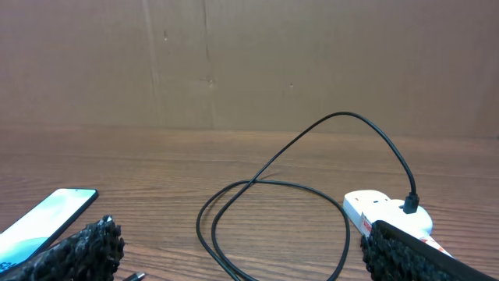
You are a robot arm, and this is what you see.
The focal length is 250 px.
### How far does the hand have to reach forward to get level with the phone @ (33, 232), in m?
The phone @ (33, 232) is 0.177 meters ahead.

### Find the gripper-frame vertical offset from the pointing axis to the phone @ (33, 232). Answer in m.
It's 0.180 meters down.

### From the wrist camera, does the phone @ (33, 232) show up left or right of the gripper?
Looks like left.

